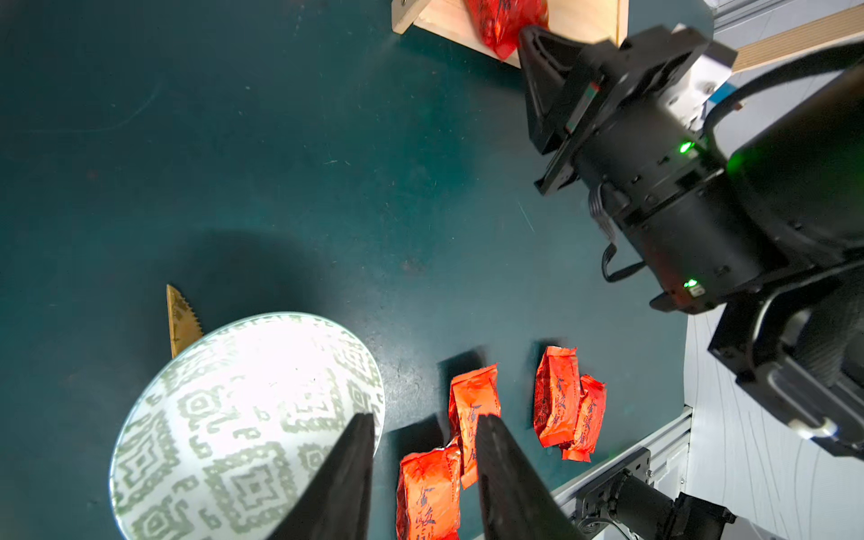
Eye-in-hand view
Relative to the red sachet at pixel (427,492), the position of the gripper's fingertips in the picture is higher.
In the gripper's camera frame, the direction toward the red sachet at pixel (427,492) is down.
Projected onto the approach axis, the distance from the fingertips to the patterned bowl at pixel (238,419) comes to 5.7 cm.
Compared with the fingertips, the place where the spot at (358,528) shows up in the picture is lower.
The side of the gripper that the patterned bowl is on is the left.
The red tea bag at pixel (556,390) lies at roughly 32.5 cm from the camera.
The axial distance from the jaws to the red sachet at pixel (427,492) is 7.3 cm.
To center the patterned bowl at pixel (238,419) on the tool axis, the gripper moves 11.0 cm left and 6.9 cm down.
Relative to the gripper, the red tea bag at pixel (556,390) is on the right.
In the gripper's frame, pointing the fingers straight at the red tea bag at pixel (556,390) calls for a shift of 13.9 cm right and 17.5 cm down.
